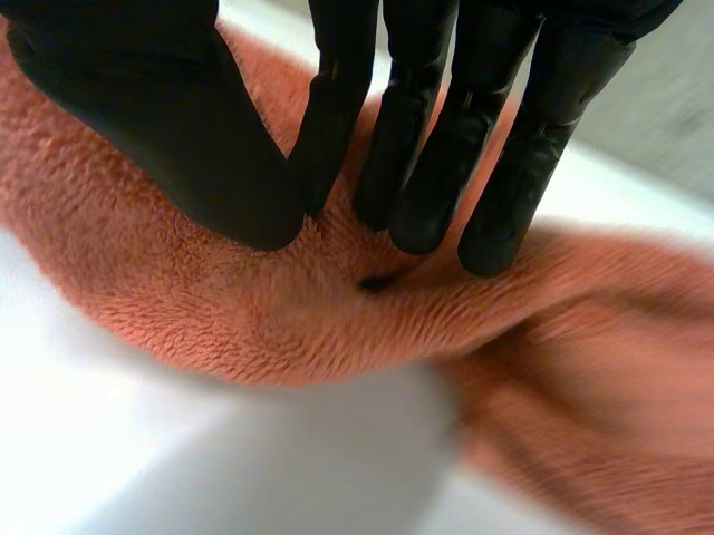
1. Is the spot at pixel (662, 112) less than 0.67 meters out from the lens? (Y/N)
Y.
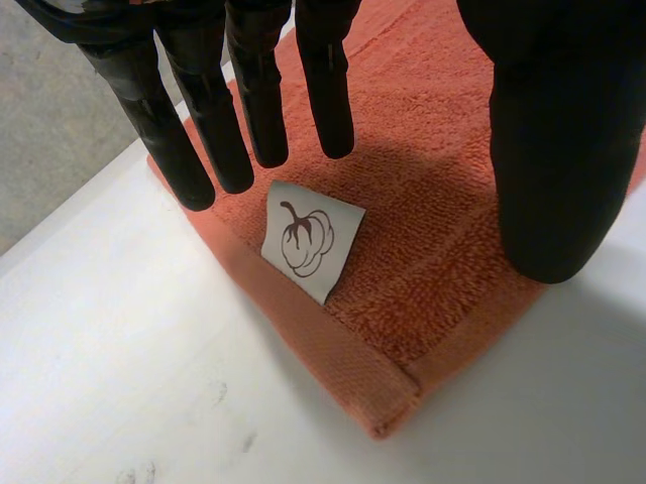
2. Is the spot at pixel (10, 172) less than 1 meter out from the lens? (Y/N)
Y.
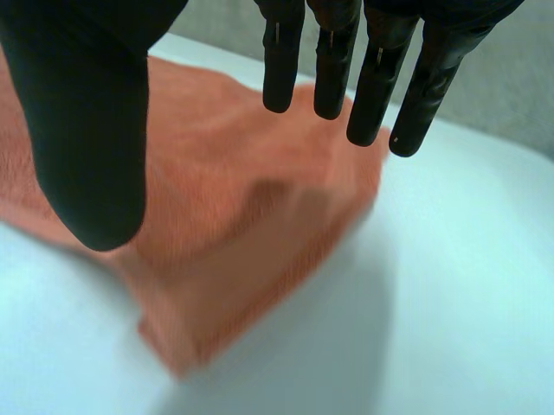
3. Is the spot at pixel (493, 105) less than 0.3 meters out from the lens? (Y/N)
N.
